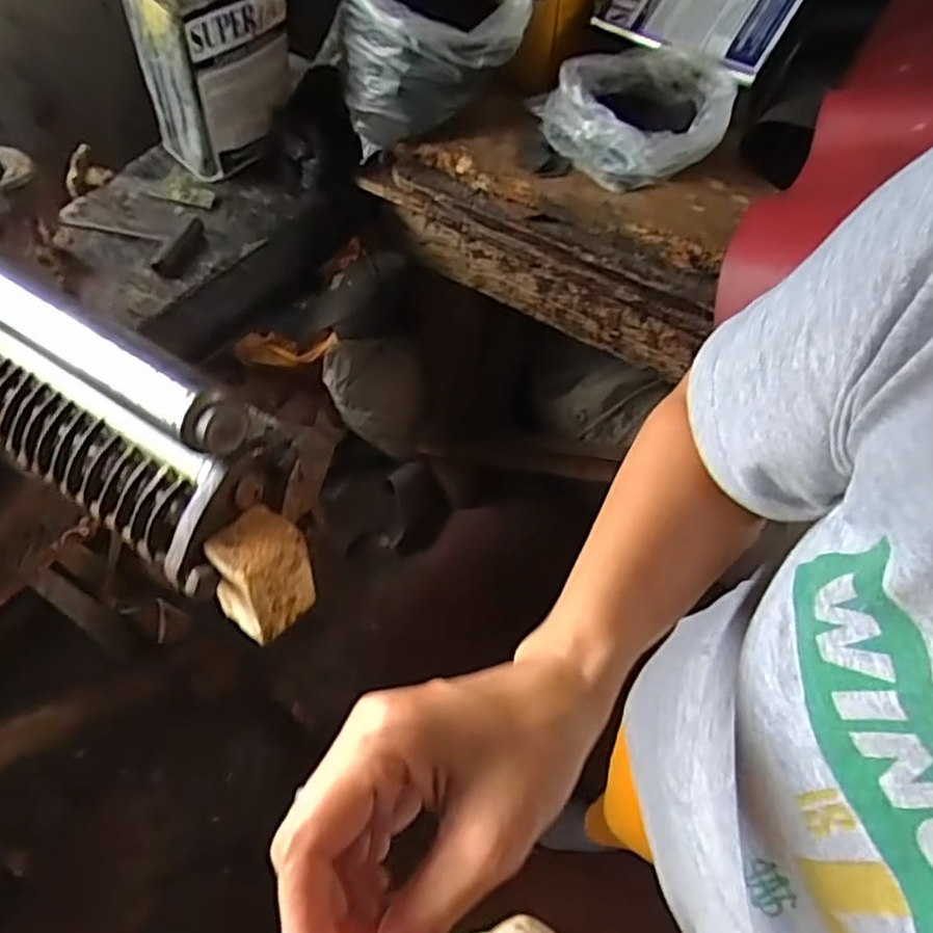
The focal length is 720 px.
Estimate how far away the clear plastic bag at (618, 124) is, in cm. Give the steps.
Endpoints: (531, 111), (732, 111)
Actual size ≈ 24.1 cm
Size in pixels = 732 − 531 = 201 px
Distance from the camera = focal length × actual size / size in pixels = 720 × 24.1 / 201 = 86.3 cm
